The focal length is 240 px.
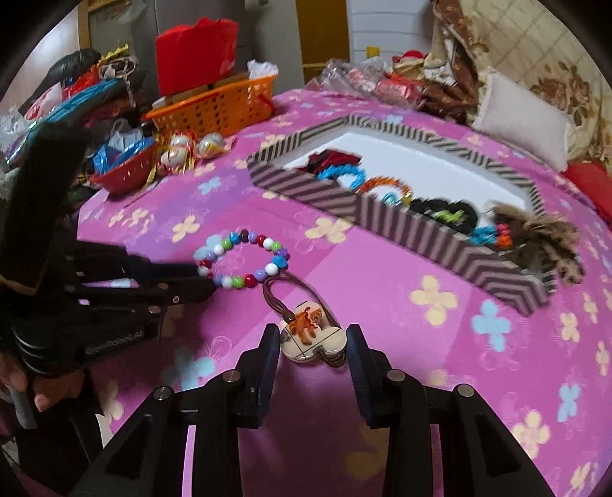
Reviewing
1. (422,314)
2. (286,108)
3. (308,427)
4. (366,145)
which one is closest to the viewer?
(308,427)

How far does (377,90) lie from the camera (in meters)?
0.664

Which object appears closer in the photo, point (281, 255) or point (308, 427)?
point (308, 427)

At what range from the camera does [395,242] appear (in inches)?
7.54

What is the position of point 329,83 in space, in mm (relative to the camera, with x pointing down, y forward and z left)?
(-683, 653, -78)

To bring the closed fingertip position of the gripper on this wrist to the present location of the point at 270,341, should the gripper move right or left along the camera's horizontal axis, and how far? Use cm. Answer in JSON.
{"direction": "left", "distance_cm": 1.8}

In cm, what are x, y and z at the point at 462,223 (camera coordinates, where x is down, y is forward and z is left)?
(-4.2, 17.3, -13.6)

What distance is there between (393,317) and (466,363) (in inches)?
2.40

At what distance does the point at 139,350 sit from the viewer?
0.468ft

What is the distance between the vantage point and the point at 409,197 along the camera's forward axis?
0.222 meters

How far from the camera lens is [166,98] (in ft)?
1.100

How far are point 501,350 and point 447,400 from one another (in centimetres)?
10.3

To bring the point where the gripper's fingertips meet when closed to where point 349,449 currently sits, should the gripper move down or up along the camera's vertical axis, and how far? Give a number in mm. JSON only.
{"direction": "down", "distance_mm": 59}

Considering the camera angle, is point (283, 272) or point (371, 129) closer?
point (283, 272)

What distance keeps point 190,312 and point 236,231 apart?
0.301 feet

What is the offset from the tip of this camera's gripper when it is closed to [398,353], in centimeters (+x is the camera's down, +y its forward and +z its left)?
(1.4, 0.3, -5.5)

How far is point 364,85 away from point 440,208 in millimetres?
848

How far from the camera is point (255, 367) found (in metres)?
0.085

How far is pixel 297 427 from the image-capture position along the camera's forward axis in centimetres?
11.0

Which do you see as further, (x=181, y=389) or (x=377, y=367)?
(x=181, y=389)

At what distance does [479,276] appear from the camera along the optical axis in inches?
5.75

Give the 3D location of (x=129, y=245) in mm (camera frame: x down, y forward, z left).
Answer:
(-33, 229, 219)

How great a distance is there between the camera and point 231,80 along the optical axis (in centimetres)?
37.1

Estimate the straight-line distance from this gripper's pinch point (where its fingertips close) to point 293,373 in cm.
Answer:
2.6

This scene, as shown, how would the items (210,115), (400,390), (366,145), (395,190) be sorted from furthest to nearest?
(210,115) > (366,145) > (395,190) > (400,390)

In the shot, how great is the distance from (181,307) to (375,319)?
0.145m

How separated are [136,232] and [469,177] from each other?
45.9cm
